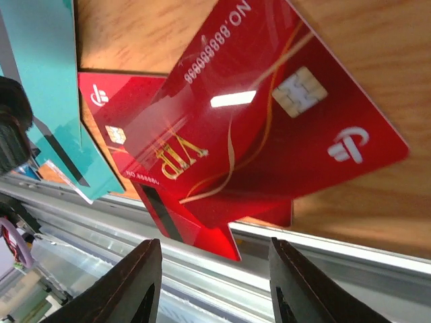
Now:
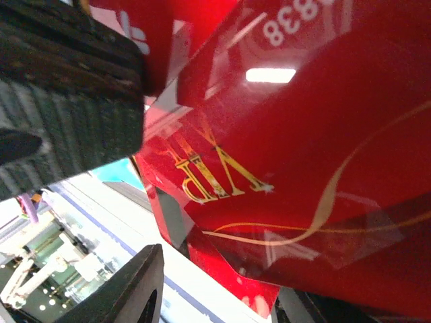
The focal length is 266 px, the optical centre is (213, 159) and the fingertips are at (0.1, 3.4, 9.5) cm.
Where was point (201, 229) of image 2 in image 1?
[178, 199]
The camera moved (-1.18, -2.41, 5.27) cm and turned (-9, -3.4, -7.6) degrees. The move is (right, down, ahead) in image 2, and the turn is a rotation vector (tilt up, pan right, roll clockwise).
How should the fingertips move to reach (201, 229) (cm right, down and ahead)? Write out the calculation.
In image 1: (178, 199)
Lens distortion: small
With the camera's turn undone = (178, 199) rotated by (9, 3.4, 7.6) degrees = (192, 153)
Parallax in y = 153 - 229 = -76 px
Pixels from centre = 153 - 159 = -6 px
Depth = (focal length * move down - pixels from centre * move ahead) / parallax = (266 * (-2.41) - (-6) * 5.27) / (-76) = (-641.06 - (-31.62)) / (-76) = -609.44 / (-76) = 8.0 cm
Right of the camera = (x - centre x) * depth / focal length = (201 - 213) * 8.0 / 266 = -0.4 cm
Down from the camera = (y - centre y) * depth / focal length = (229 - 159) * 8.0 / 266 = 2.1 cm
From the fingertips = (right, down, depth) - fingertips = (-0.4, 2.1, 8.0) - (0.1, 3.4, 9.5) = (-0.5, -1.3, -1.5) cm
Between the fingers? no
